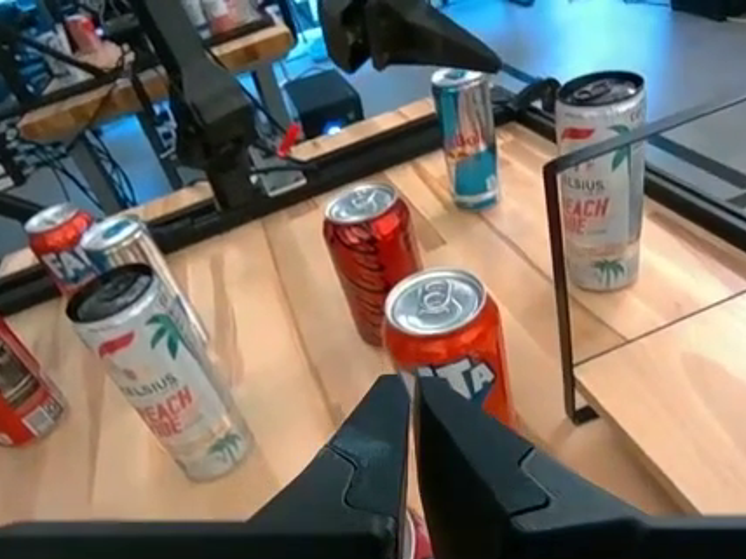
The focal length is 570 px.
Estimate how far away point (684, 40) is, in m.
2.810
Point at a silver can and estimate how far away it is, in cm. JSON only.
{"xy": [119, 244], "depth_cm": 44.7}
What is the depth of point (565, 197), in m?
0.415
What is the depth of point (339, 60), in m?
0.342
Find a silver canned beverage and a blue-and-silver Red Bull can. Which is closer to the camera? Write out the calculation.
Silver canned beverage: at (128, 314), depth ~ 31.7 cm
Blue-and-silver Red Bull can: at (461, 86), depth ~ 51.3 cm
Depths: 31.7 < 51.3
Closer to the camera: silver canned beverage
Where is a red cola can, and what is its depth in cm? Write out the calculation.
Position in the image: (366, 215)
Opposite edges: (338, 276), (417, 248)
Size in pixels = sqrt((417 - 338)**2 + (276 - 248)**2) = 84 px
Physical size ~ 6.2 cm
Distance = focal length * physical size / size in pixels = 570 * 6.2 / 84 = 42.1 cm
